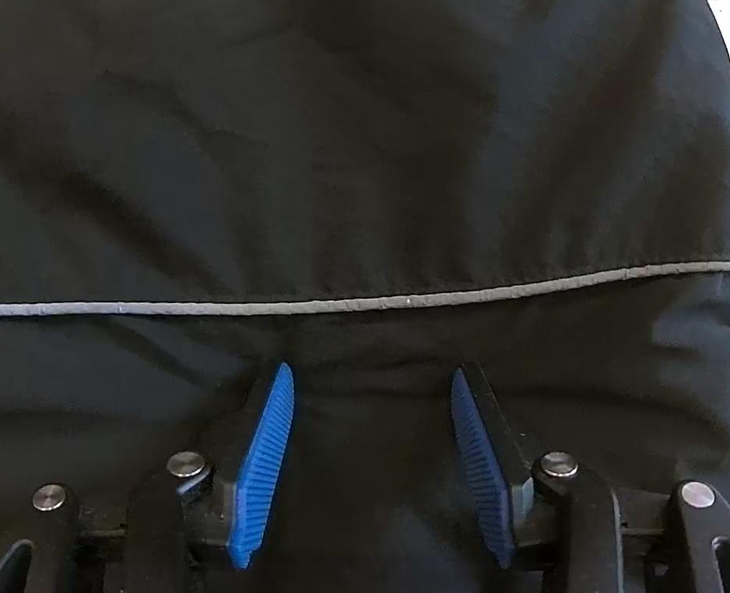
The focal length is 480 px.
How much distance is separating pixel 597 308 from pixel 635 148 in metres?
0.047

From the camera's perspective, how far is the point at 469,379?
110 mm

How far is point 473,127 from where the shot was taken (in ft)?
0.381

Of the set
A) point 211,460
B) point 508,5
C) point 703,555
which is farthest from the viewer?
point 508,5

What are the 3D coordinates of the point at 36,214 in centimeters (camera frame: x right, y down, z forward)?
(-9.4, -2.1, 11.2)

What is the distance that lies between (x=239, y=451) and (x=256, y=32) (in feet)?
0.345

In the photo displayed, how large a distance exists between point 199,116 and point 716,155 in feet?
0.491

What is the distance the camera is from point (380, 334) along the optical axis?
4.79 inches

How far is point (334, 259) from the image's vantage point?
0.392 ft

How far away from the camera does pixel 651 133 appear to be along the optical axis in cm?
11.3

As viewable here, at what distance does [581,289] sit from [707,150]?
0.061 meters

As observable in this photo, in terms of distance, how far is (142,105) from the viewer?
111mm

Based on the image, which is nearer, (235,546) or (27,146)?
(235,546)

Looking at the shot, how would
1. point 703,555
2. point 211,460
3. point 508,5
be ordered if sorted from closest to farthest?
point 703,555 < point 211,460 < point 508,5

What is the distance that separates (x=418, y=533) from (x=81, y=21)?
0.171 metres

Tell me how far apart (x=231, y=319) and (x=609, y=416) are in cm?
10.4

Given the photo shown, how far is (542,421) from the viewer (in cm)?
11.7

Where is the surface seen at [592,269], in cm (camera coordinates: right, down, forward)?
(6.0, -0.6, 11.7)

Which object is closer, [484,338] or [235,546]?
[235,546]

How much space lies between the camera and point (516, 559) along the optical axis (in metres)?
0.067

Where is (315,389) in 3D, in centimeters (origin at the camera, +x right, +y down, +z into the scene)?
(-1.3, 2.4, 12.3)

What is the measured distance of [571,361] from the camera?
118 mm

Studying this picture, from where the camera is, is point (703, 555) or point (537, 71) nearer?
point (703, 555)
